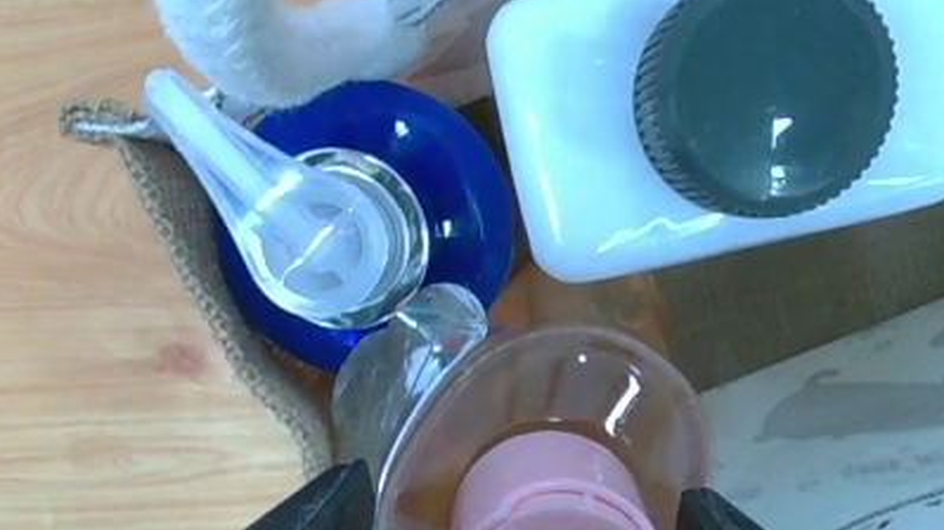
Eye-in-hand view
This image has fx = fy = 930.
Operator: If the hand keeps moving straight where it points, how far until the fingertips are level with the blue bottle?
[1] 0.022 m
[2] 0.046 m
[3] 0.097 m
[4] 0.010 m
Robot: 1
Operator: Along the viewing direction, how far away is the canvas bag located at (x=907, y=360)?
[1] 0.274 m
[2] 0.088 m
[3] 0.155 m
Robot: 1
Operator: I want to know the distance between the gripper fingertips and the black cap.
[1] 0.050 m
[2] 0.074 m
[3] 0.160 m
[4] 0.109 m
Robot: 2
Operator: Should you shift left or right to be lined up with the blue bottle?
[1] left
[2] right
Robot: 1
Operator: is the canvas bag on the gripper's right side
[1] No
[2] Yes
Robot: 2
